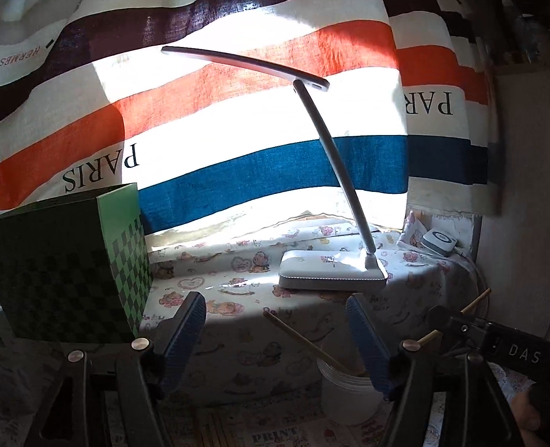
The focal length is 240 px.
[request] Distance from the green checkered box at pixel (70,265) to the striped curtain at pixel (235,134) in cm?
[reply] 24.1
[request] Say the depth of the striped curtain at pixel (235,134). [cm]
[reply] 29.5
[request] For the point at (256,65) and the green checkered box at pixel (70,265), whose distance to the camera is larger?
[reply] point at (256,65)
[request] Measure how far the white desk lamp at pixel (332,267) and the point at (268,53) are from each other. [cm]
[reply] 28.3
